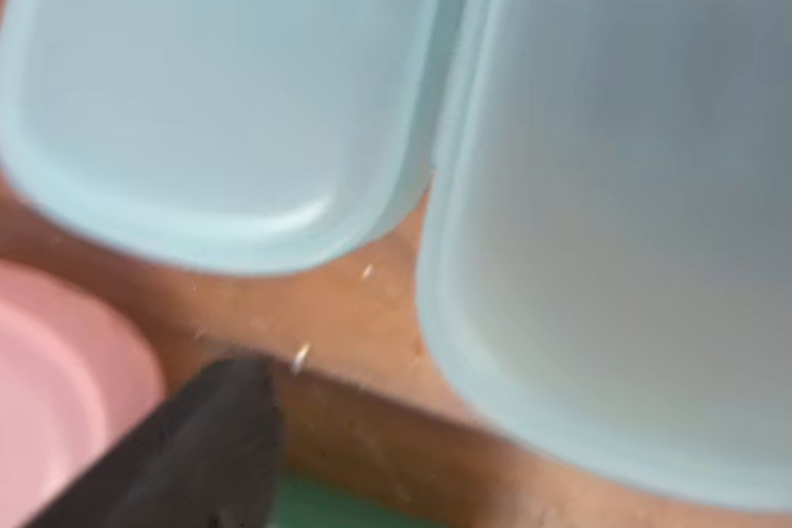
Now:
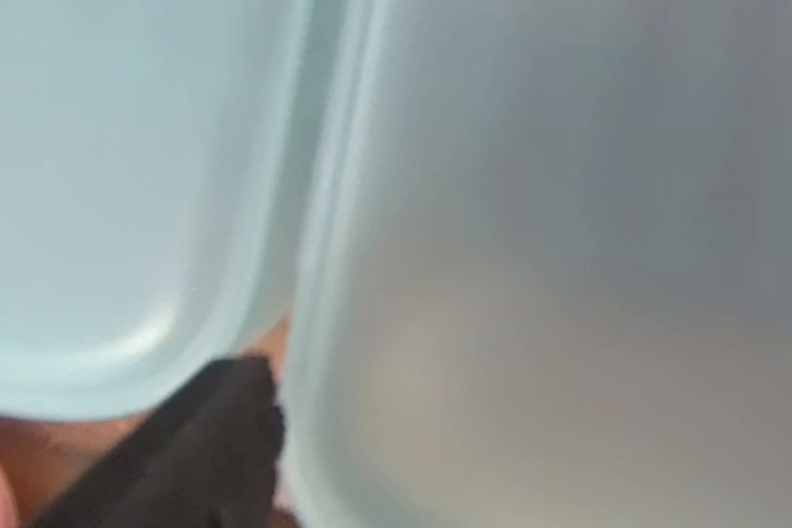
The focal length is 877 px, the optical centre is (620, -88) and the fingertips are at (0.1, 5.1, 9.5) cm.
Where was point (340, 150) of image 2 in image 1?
[469, 69]
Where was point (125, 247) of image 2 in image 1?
[295, 140]
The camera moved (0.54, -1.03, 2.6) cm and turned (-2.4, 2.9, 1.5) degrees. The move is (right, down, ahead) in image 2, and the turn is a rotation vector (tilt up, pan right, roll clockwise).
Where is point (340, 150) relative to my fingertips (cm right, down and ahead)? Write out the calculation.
Same point in image 1: (469, 69)
Lens distortion: small
Without the rotation = (469, 69) rotated by (2.4, -2.9, -1.5) degrees = (428, 37)
Shift in y = 37 - 150 = -113 px
Pixels from centre = 37 - (-88) = 125 px
Depth = (focal length · move down - pixels from centre · move ahead) / shift = (877 · (-1.03) - 125 · 2.6) / (-113) = (-903.31 - 325) / (-113) = -1228.31 / (-113) = 10.9 cm
Right of the camera ≈ -3.5 cm
Down from the camera ≈ 2.8 cm
Offset = (right, down, depth) - fingertips = (-3.5, 2.8, 10.9) - (0.1, 5.1, 9.5) = (-3.6, -2.3, 1.4) cm
If I closed now, would that point be between the fingertips? no
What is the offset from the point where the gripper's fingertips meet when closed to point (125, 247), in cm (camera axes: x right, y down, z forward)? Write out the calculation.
Same point in image 1: (295, 140)
Lens distortion: small
Without the rotation = (295, 140) rotated by (2.4, -2.9, -1.5) degrees = (253, 114)
Shift in y = 114 - 247 = -133 px
Pixels from centre = 114 - (-88) = 202 px
Depth = (focal length · move down - pixels from centre · move ahead) / shift = (877 · (-1.03) - 202 · 2.6) / (-133) = (-903.31 - 525.2) / (-133) = -1428.51 / (-133) = 10.7 cm
Right of the camera ≈ -6.0 cm
Down from the camera ≈ 3.9 cm
Offset = (right, down, depth) - fingertips = (-6.0, 3.9, 10.7) - (0.1, 5.1, 9.5) = (-6.1, -1.2, 1.2) cm
If I closed now, would that point be between the fingertips? no
